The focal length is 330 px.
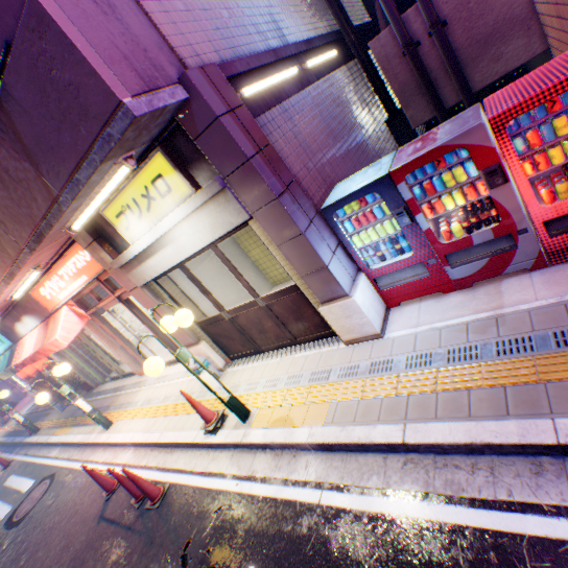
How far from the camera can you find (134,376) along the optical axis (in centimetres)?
1186

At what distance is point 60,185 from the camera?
4.38 meters

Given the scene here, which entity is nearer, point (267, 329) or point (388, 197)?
point (388, 197)

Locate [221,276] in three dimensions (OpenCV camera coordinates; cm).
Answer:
(-159, -22, 864)

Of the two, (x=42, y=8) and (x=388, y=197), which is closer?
(x=42, y=8)

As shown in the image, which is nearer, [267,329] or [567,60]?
[567,60]

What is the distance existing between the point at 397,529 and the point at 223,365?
201 inches

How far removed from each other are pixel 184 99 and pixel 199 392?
236 inches

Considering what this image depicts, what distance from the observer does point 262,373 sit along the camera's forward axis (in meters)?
6.57

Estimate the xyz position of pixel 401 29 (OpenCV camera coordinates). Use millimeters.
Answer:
(2270, -4910, 6210)

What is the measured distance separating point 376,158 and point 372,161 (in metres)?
0.37

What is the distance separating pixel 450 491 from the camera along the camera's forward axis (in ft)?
10.4

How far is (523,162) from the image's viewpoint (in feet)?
11.9

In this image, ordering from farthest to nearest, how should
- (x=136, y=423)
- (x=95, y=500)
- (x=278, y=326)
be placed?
1. (x=136, y=423)
2. (x=95, y=500)
3. (x=278, y=326)

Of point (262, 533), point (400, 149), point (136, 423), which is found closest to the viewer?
point (262, 533)

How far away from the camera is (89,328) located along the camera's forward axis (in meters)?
10.4

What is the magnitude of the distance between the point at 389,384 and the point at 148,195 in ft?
14.6

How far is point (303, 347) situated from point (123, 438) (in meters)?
5.36

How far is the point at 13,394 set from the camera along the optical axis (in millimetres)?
24714

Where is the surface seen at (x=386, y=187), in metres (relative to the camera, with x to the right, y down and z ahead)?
(1.34, -1.26, 4.26)

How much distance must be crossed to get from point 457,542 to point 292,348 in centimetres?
398

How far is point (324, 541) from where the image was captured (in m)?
3.59

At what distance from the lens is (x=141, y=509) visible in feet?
19.9
